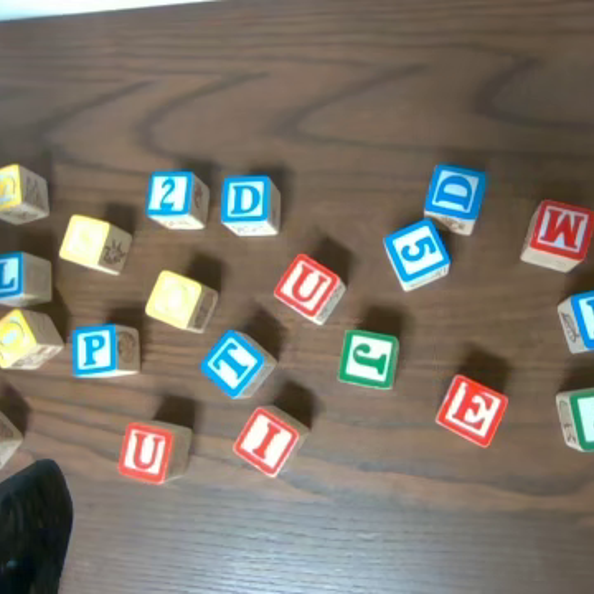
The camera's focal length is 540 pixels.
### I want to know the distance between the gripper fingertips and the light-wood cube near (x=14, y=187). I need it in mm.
365 mm

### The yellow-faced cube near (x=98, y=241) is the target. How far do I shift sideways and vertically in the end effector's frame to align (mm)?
left: 148 mm, down: 43 mm

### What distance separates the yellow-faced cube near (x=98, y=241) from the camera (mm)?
350 mm

